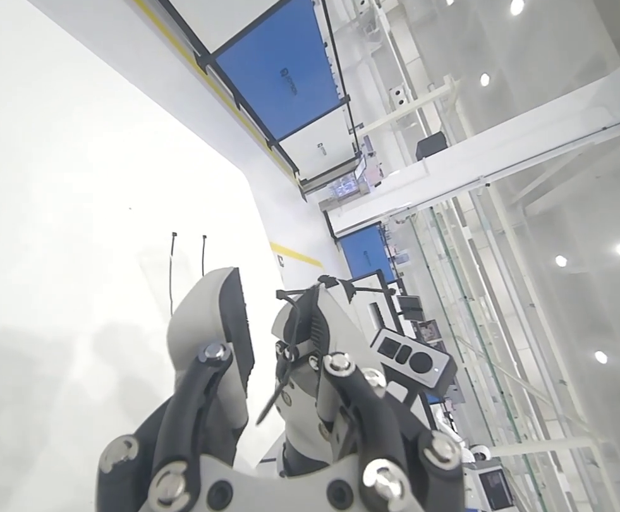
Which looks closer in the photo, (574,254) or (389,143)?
(574,254)

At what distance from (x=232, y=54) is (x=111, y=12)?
2.617 ft

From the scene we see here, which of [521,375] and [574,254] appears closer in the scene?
[574,254]

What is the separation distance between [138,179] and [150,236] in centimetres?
7.5

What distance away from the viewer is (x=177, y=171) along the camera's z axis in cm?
44.8

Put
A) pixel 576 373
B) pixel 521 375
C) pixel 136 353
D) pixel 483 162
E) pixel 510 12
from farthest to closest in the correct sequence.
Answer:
pixel 521 375 → pixel 576 373 → pixel 510 12 → pixel 483 162 → pixel 136 353

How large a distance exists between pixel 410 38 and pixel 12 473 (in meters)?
5.28

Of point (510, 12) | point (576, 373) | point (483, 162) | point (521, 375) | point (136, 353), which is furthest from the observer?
point (521, 375)

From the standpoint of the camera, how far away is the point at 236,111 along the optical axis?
2.29 metres

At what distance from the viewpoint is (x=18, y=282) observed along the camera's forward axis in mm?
191

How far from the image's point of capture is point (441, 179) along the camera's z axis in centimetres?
267.5

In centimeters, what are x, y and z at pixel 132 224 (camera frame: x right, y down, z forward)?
(-20.5, -3.7, 32.6)

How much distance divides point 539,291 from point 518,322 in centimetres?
58.6

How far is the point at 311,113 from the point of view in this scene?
2599 millimetres

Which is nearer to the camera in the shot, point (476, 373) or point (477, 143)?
point (477, 143)

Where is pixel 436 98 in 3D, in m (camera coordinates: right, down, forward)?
(1.478, -1.844, 3.837)

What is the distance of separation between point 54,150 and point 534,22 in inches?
146.84

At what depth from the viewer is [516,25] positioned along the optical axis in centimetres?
290.9

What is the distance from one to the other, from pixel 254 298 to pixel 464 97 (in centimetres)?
434.7

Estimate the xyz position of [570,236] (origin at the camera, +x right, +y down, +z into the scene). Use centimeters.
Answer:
(257.8, -19.5, 317.7)

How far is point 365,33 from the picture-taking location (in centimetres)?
390.3

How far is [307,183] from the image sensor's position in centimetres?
358.9

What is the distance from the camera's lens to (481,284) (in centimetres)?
431.9
